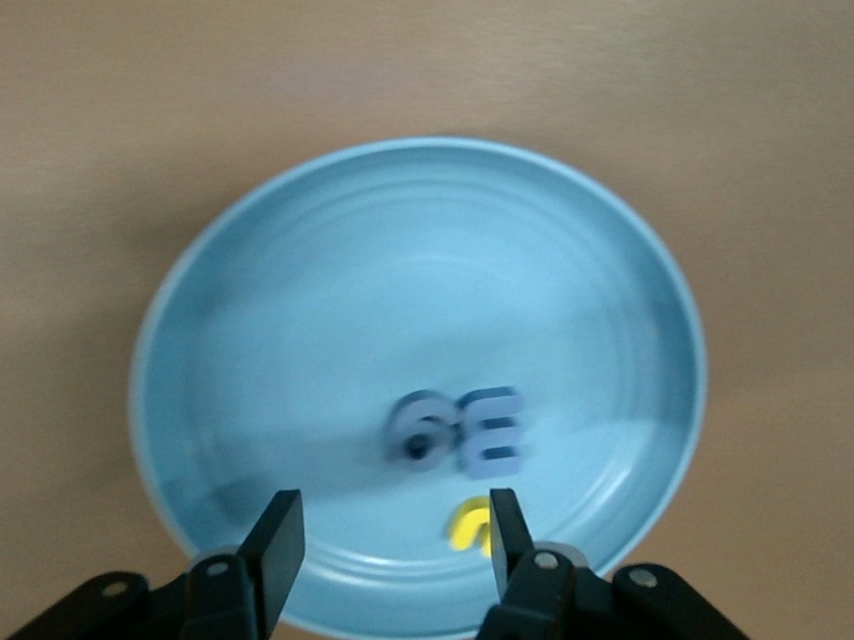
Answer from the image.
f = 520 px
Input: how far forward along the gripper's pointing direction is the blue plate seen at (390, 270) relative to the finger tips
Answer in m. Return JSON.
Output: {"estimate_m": 0.028}
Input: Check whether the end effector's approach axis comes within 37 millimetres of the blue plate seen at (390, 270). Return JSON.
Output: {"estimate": false}
